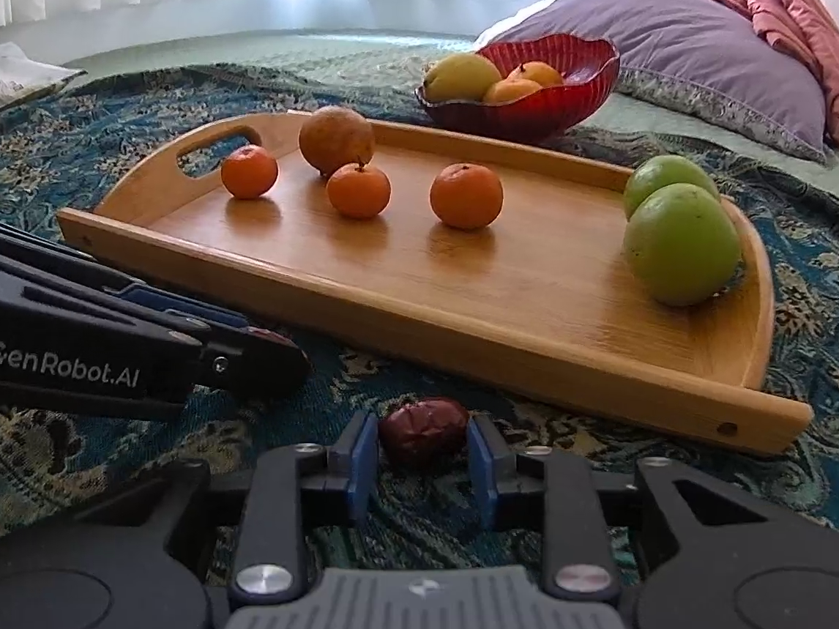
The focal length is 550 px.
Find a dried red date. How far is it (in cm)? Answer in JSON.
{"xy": [422, 433], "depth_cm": 14.8}
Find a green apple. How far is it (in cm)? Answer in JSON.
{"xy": [682, 245], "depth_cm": 22.5}
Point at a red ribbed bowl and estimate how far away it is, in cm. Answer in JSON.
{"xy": [577, 93], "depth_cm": 46.6}
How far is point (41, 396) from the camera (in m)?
0.079
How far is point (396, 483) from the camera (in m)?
0.149
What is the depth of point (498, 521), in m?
0.093
